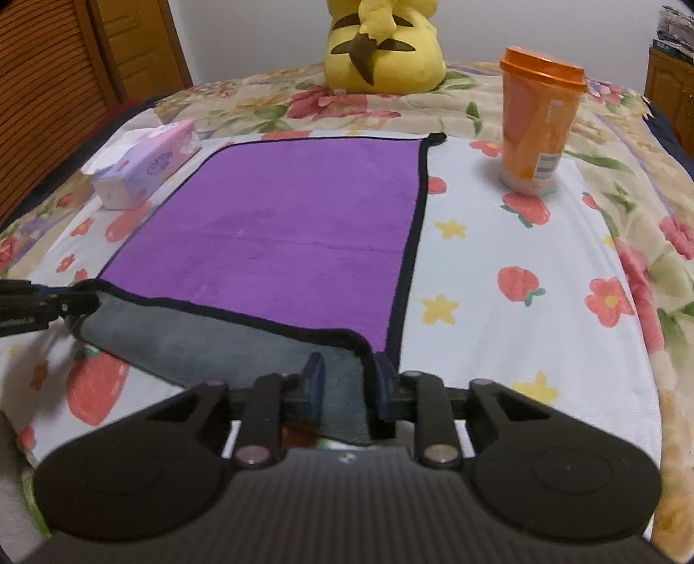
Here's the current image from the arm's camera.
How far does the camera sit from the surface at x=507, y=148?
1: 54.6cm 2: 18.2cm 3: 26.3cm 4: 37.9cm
3
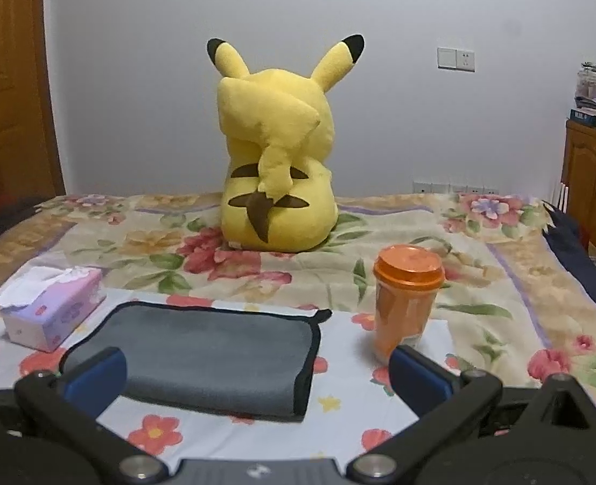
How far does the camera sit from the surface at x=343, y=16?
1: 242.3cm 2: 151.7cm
2
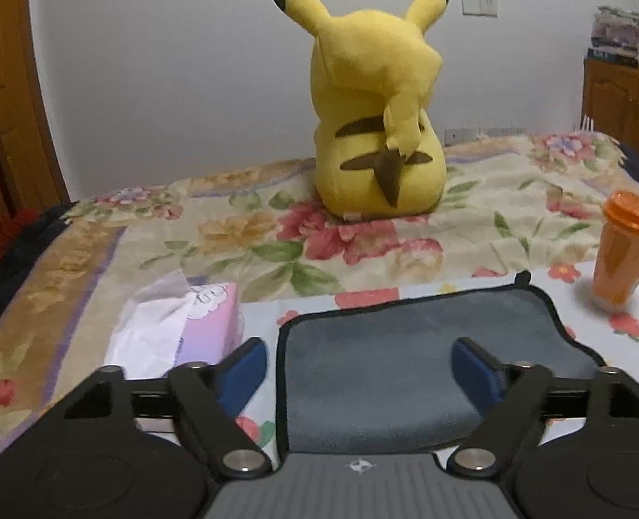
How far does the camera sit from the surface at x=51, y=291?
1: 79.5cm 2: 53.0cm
2
